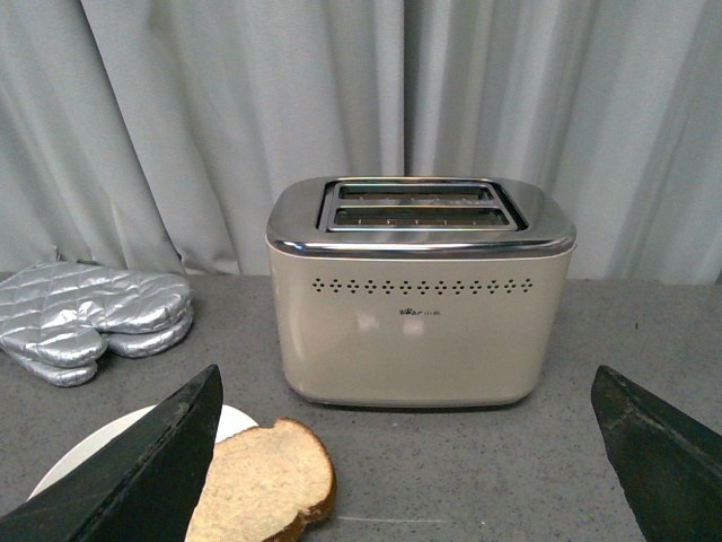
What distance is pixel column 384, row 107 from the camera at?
52.3 cm
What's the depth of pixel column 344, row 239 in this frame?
33.2 cm
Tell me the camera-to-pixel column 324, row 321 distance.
36.4 cm
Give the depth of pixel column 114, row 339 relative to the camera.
48.9 cm
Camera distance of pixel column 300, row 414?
42.7 cm
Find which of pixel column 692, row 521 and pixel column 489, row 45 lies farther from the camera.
Pixel column 489, row 45
